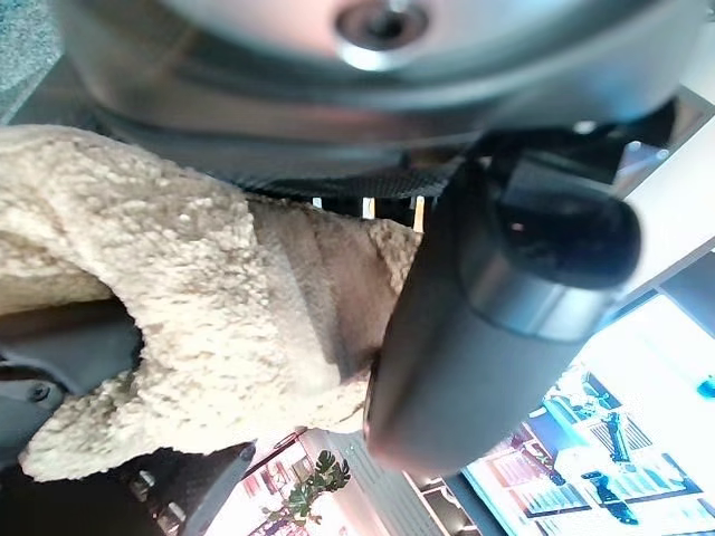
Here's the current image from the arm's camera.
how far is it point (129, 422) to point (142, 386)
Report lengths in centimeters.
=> 1.2 centimeters
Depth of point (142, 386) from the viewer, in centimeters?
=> 8.5 centimeters
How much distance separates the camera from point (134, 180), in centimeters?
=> 7.7 centimeters
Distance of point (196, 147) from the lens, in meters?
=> 0.066 meters
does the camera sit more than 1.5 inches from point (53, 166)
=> yes
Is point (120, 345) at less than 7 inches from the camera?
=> yes
